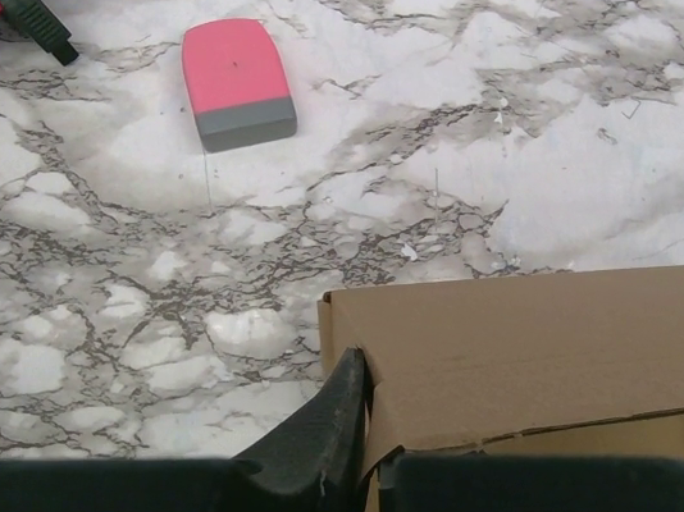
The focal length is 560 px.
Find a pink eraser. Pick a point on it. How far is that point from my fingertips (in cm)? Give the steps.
Where the fingertips would meet: at (378, 362), depth ≈ 14.9 cm
Pink eraser: at (232, 68), depth ≈ 24.2 cm
Ahead = object depth - fingertip depth = 24.2 - 14.9 = 9.3 cm
Right of the fingertips ≈ -6.9 cm
Down from the fingertips ≈ -11.7 cm
Straight-line distance = √(ahead² + right² + down²) = √(9.3² + (-6.9)² + (-11.7)²) = 16.5 cm
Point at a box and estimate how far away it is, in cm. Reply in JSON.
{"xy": [606, 361], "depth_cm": 14.9}
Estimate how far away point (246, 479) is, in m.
0.040
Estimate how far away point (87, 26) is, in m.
0.252
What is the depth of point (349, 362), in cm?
13.1
